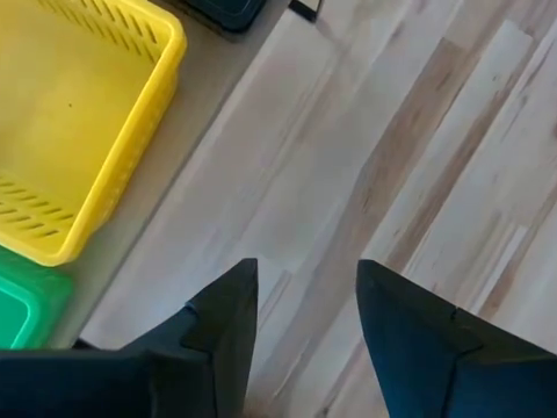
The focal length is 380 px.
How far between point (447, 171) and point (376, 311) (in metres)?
0.33

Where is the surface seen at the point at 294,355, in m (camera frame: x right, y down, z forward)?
(0.015, 0.144, 0.368)

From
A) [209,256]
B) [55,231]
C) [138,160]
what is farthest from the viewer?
[209,256]

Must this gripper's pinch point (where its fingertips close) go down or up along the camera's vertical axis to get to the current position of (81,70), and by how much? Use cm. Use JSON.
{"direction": "up", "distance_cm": 10.0}

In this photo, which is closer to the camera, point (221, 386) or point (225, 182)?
point (221, 386)

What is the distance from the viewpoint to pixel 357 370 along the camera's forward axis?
0.37m

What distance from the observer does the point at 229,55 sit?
0.724 ft

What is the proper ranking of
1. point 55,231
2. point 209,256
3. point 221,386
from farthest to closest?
point 209,256 > point 55,231 > point 221,386

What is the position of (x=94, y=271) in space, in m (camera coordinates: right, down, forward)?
(-0.105, 0.035, 0.214)

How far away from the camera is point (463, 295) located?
1.232ft

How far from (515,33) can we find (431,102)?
11.5 centimetres

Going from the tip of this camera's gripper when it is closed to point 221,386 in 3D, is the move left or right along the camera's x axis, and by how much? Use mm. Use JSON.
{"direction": "left", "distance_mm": 20}

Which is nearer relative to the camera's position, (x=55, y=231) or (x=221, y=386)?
(x=221, y=386)

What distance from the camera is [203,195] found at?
0.37m

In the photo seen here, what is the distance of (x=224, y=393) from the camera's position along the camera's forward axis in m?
0.07

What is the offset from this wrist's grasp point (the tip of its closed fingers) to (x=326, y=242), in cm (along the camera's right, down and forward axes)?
(3.7, 1.3, 26.2)

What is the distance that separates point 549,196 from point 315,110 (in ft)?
0.84

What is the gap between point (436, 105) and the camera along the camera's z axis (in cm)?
37.7

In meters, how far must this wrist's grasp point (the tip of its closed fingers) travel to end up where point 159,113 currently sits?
0.14

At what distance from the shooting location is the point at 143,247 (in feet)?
1.19

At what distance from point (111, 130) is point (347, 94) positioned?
238mm

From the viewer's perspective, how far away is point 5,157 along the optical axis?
215 mm

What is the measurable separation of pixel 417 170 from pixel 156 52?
0.28 meters

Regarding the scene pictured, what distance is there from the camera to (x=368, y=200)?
374mm

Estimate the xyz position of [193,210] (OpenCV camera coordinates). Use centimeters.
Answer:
(-8.3, 0.2, 36.6)

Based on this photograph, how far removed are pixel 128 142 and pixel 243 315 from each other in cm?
10.8

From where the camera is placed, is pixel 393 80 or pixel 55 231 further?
pixel 393 80
